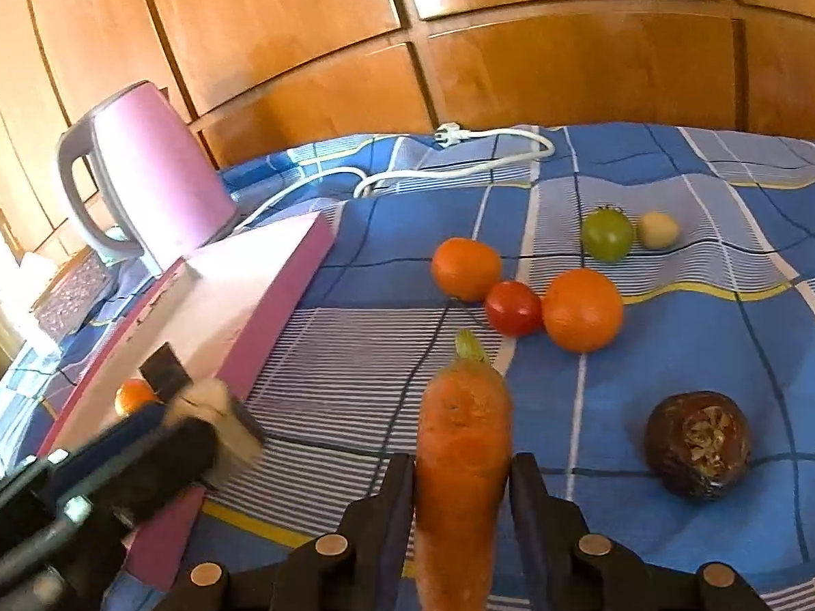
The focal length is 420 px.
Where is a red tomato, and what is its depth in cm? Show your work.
Pixel: (512, 307)
Edge pixels: (508, 280), (518, 337)
Size in pixels = sqrt((518 - 508)^2 + (337 - 280)^2) = 58 px
Physical size: about 2.9 cm
Distance from the camera = focal length * physical size / size in pixels = 420 * 2.9 / 58 = 21.0 cm
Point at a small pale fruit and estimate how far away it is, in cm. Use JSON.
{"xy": [659, 229], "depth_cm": 23.3}
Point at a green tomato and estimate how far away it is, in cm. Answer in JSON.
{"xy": [607, 235], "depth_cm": 23.1}
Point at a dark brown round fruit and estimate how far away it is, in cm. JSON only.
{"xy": [699, 446], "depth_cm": 12.3}
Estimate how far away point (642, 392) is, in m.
0.168
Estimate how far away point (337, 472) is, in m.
0.174
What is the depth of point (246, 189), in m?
0.540
